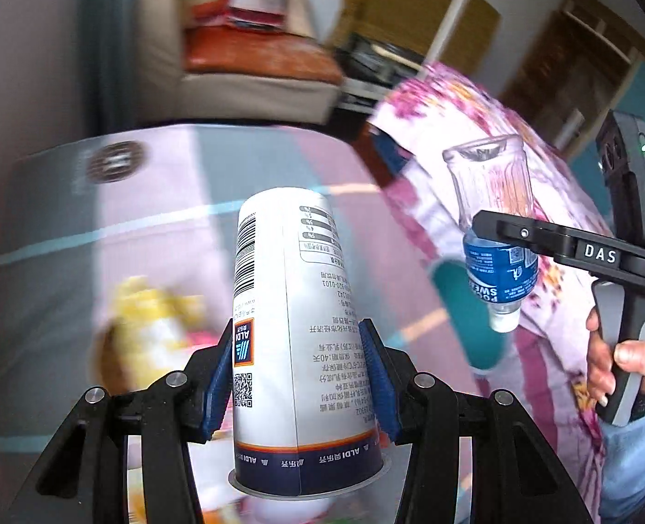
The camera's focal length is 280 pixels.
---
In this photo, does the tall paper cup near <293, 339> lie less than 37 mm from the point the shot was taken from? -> no
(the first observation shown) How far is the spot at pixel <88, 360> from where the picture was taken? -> around 172 mm
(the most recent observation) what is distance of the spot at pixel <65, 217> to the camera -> around 221 mm
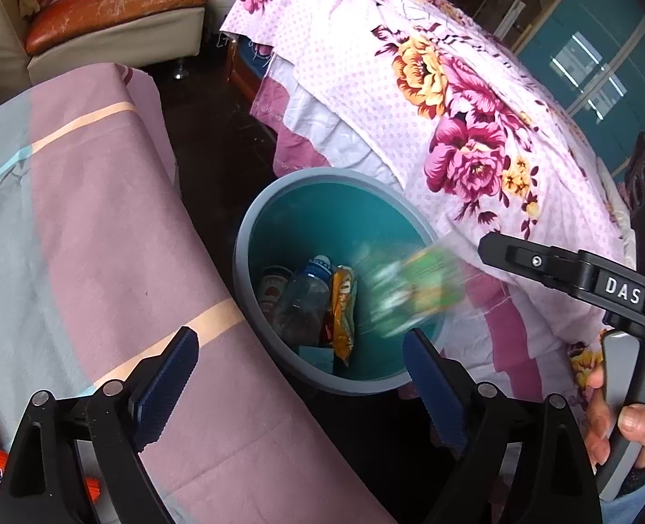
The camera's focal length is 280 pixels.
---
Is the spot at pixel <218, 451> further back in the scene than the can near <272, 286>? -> no
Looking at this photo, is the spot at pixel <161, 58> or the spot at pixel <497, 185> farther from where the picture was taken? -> the spot at pixel <161, 58>
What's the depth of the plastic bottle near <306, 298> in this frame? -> around 341 mm
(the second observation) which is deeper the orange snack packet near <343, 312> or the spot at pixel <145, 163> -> the orange snack packet near <343, 312>
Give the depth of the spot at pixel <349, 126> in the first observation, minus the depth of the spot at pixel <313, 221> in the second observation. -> 1054 mm
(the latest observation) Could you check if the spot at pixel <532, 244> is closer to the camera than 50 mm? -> no
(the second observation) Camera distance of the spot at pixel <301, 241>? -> around 396 mm
